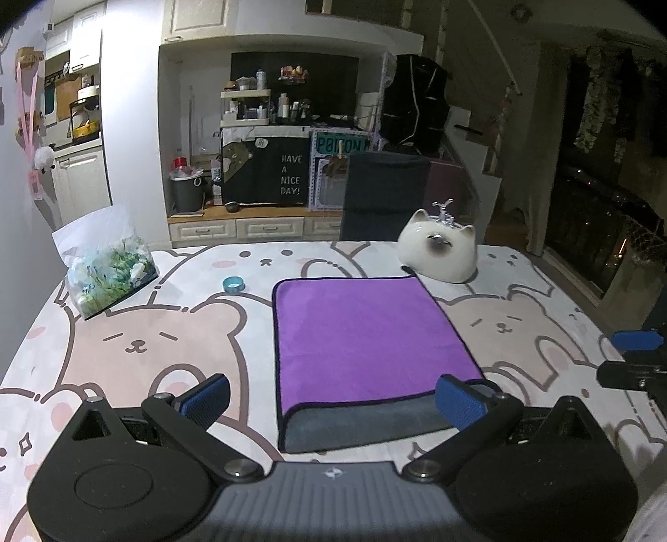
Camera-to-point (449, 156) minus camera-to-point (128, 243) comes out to one hundred fifty-three centimetres.
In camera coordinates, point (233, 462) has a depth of six centimetres.
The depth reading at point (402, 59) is one hundred fifty centimetres.
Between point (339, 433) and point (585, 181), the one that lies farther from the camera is point (585, 181).
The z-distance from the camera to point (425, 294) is fifty-six centimetres.
